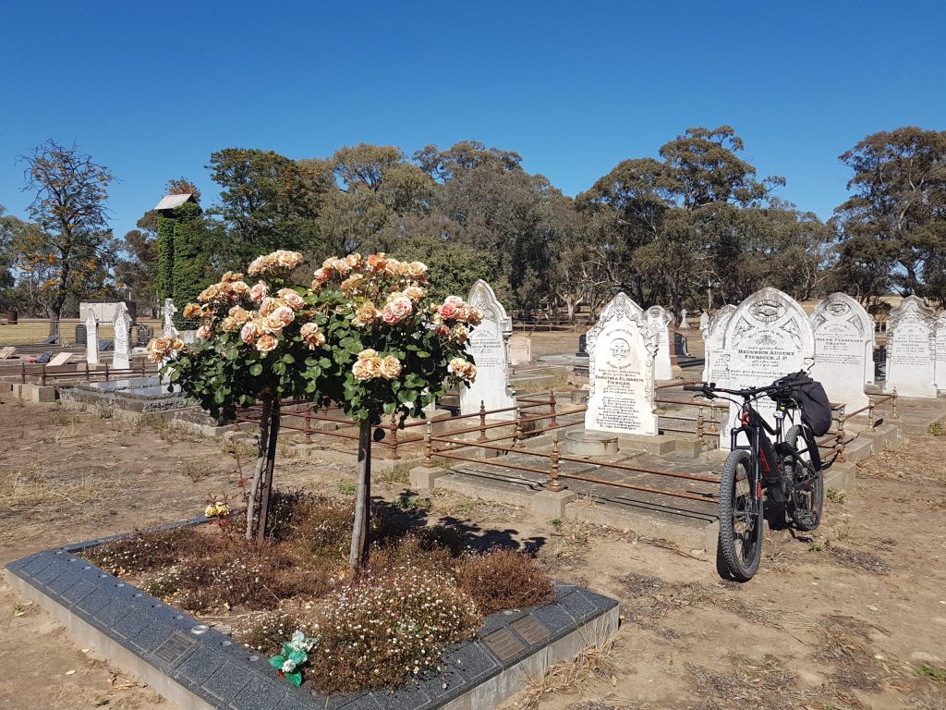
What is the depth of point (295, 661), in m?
3.68
